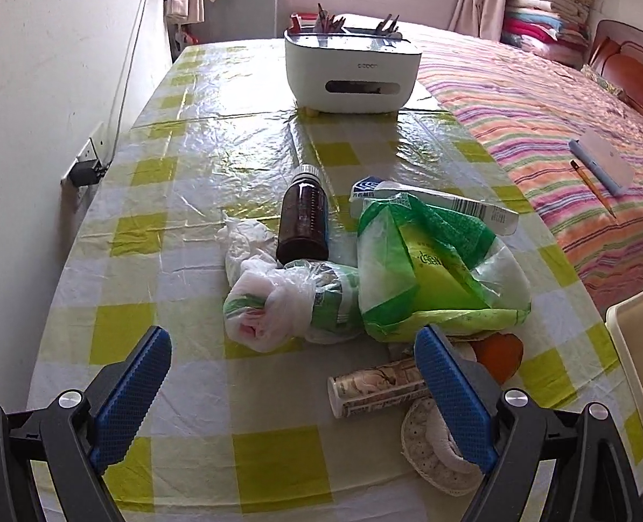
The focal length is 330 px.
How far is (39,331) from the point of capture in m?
0.406

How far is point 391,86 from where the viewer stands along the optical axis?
43.7 cm

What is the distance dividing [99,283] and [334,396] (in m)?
0.225

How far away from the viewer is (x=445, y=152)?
17.40 inches

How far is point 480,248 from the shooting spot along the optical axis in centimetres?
22.1

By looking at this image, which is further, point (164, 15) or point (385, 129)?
point (164, 15)

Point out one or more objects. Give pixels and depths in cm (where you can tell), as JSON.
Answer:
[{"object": "white carton", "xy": [441, 200]}, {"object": "brown bottle", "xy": [303, 220], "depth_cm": 26.9}, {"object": "paper tube", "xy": [379, 388], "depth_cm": 19.5}, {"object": "white tissue-box organiser", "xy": [352, 71], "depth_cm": 40.4}, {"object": "socket", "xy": [88, 165], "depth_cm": 54.6}, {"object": "white lace coaster", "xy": [430, 445]}]

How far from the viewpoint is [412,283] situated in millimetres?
197

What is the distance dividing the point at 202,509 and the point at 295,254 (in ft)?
0.664

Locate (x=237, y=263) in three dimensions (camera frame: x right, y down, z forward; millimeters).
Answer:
(-61, 2, 237)

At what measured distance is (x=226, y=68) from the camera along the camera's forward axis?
61.9 cm

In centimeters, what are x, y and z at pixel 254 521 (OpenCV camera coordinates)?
(-3.6, 16.2, 15.5)

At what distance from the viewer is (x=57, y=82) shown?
0.435 m

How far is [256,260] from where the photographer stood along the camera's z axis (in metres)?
0.240

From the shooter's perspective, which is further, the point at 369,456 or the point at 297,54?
the point at 297,54

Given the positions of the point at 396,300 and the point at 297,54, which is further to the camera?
the point at 297,54

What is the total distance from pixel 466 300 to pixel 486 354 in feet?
0.169

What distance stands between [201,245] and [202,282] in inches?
1.74
